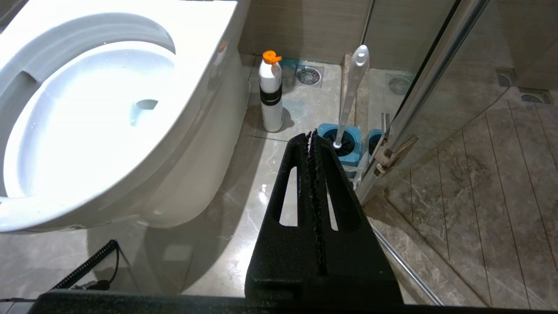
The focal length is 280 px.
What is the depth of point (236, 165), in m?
0.816
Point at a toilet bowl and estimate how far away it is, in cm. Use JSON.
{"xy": [124, 83], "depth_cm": 62.0}
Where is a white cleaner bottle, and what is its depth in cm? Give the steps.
Pixel: (270, 68)
Endpoints: (259, 91), (281, 91)
Span in pixels = 281 − 259 = 22 px
Real span ≈ 5.6 cm
Distance from the camera = focal length × real span ÷ span in pixels = 280 × 5.6 ÷ 22 = 71.3 cm
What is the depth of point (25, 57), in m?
0.490
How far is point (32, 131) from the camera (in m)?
0.489
